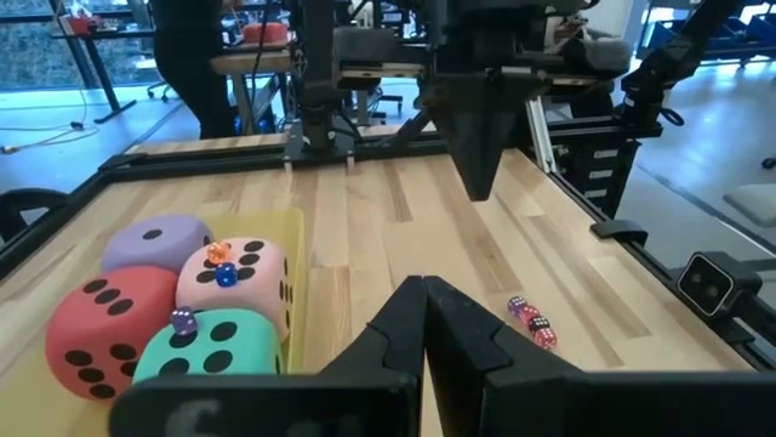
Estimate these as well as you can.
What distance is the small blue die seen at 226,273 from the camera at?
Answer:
Roughly 30.2cm from the viewpoint.
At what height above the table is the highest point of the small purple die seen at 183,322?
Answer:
Its top is 10.0cm up.
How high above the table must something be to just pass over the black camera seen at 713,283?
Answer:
It reaches 5.6cm.
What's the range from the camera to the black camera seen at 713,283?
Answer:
About 34.4cm from the camera.
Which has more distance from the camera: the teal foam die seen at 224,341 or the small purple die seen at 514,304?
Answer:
The small purple die is farther.
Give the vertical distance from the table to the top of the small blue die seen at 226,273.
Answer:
Its top is 9.3cm up.
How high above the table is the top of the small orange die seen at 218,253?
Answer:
Its top is 9.1cm up.
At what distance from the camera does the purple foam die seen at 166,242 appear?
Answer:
35.7cm or so.
